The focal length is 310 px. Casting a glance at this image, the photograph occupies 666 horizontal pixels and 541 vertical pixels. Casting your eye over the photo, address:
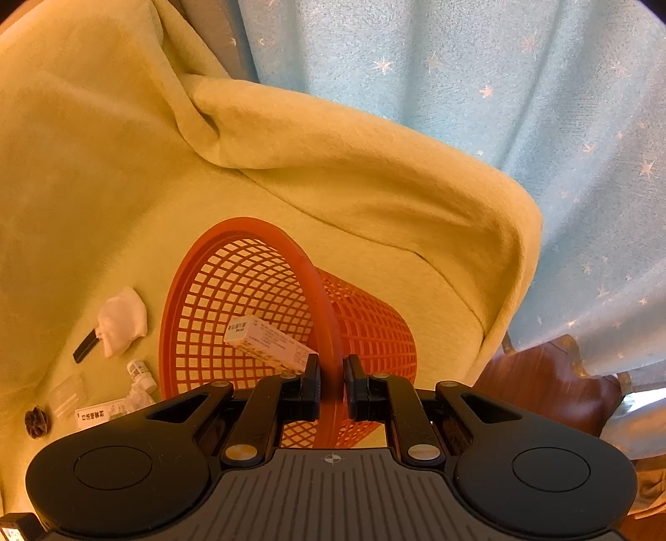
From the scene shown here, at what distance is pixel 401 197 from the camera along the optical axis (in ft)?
1.066

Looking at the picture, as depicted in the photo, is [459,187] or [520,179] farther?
[520,179]

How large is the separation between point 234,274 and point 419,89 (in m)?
0.326

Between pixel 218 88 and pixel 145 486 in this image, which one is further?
pixel 218 88

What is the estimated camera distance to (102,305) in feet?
1.092

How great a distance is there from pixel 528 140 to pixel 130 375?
633 mm

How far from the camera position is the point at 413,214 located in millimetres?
335

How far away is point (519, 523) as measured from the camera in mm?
32

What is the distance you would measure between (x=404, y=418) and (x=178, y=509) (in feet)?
0.179

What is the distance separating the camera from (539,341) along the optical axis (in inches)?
21.65

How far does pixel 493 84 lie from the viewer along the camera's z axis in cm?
27.7

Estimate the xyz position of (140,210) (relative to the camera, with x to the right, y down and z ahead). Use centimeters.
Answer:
(-30.9, -12.4, 42.3)

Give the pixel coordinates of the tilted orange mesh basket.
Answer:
(250, 291)

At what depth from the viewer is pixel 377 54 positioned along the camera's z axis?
0.315 meters

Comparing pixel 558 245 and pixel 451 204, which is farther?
pixel 558 245

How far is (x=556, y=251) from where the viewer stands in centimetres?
44.0

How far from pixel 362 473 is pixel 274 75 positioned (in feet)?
1.707

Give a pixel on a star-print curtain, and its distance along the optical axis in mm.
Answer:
(500,83), 272 mm

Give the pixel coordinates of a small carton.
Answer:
(271, 348)

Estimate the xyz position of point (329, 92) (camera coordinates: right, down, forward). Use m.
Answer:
(-0.004, -0.283, 0.388)
